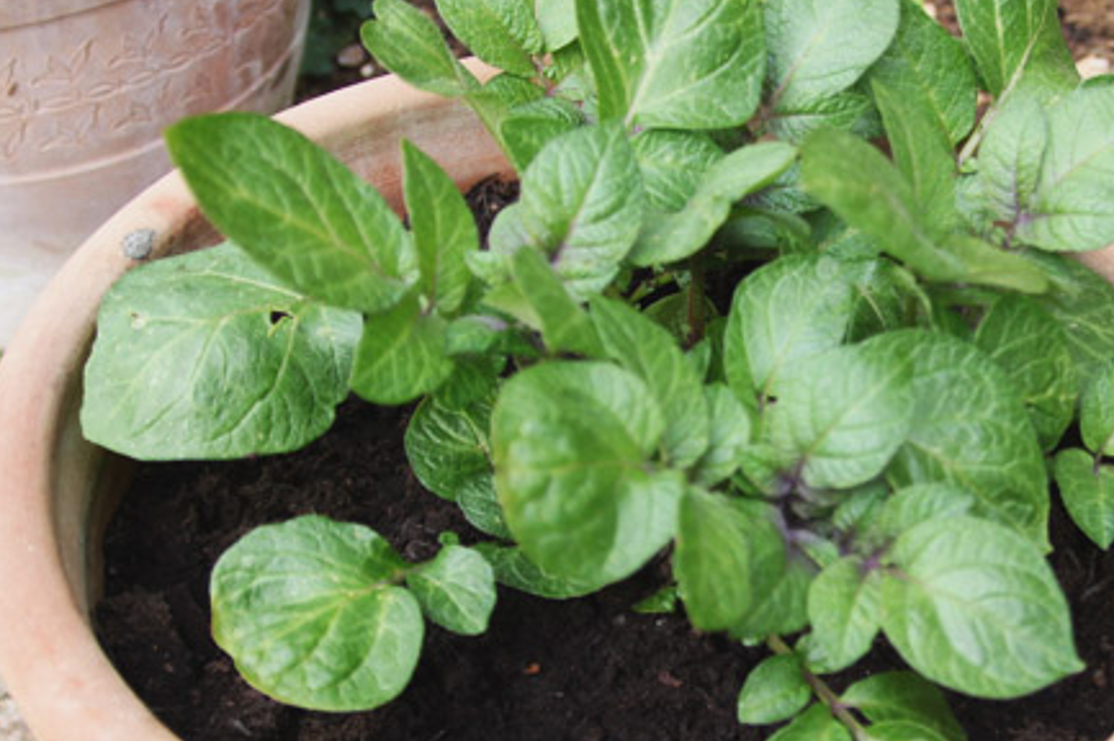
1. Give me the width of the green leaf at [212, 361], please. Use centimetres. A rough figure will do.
6 cm
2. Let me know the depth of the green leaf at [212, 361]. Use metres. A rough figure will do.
0.60 m
